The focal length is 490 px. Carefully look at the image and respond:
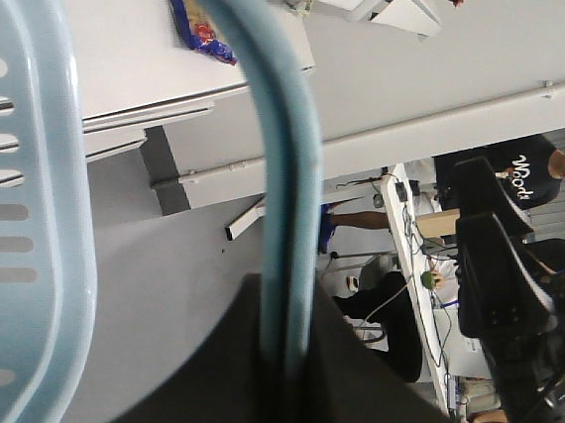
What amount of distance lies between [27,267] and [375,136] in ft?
3.80

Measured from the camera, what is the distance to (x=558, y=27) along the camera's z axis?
43.83 inches

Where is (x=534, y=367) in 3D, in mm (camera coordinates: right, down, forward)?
(161, 99, 320)

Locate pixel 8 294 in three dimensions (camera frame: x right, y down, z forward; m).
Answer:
(-0.136, 0.041, 0.248)

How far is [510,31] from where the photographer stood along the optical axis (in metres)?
1.14

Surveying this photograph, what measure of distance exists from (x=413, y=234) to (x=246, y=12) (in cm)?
197.6

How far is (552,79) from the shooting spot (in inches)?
45.51

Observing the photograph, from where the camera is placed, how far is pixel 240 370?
0.249ft

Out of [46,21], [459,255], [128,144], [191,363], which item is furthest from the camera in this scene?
[128,144]

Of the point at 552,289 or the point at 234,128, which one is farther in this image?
the point at 234,128

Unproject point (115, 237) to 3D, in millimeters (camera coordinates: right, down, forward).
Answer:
(-501, 77, 1478)

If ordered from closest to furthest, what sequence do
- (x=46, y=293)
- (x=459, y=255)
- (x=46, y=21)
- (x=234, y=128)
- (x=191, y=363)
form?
(x=191, y=363), (x=46, y=21), (x=46, y=293), (x=459, y=255), (x=234, y=128)

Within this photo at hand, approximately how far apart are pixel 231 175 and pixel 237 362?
1.54m

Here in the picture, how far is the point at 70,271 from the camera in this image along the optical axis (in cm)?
26.1

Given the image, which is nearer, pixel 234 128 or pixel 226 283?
pixel 234 128

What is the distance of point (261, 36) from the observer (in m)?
0.08

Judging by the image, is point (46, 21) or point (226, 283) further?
point (226, 283)

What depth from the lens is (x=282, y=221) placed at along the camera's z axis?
0.286 feet

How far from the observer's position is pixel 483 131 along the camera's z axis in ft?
4.06

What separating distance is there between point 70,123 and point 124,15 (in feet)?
1.29

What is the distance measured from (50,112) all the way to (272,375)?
0.652 ft

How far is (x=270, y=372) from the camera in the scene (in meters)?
0.09

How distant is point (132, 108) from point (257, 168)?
1.01m
